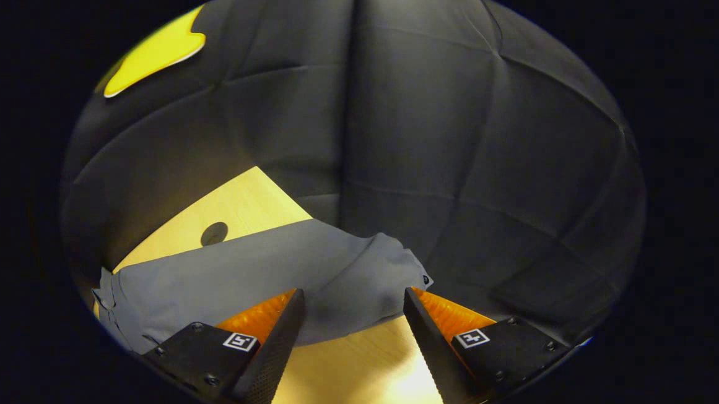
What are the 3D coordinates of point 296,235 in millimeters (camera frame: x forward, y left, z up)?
(244, 81, -49)

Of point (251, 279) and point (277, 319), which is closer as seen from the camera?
point (277, 319)

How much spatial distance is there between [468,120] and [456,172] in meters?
0.13

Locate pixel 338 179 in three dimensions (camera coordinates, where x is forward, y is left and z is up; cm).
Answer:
(53.4, 5.7, 7.1)

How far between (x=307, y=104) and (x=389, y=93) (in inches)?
6.62

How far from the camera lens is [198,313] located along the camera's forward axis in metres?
0.14

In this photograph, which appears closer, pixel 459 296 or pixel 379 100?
pixel 379 100

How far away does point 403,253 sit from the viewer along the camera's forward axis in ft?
0.72

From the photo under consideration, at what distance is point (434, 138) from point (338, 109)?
0.22m

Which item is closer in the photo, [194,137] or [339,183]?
[194,137]

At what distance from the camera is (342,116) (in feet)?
1.36

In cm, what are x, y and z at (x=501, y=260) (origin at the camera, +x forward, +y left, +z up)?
(42.9, -40.3, -17.9)

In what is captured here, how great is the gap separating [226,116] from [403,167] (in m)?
0.37

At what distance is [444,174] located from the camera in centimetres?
39.9

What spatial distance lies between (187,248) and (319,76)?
442 millimetres

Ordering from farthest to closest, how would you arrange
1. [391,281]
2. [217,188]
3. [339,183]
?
[339,183]
[217,188]
[391,281]

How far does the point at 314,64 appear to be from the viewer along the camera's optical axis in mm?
294

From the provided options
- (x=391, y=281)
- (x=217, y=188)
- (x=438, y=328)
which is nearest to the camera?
(x=438, y=328)

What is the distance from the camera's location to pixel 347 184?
524mm

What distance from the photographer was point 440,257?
1.738 feet

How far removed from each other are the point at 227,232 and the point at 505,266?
67.1 cm

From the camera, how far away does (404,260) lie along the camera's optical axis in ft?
0.69

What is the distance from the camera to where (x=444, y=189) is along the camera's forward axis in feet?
1.38
